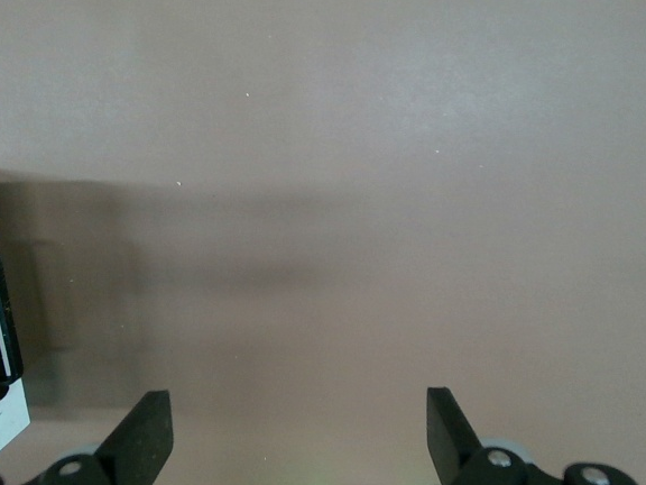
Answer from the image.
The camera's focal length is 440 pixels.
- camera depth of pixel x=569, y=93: 517 mm.
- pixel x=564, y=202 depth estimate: 547 mm.
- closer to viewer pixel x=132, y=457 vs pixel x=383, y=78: Pixel x=132, y=457.
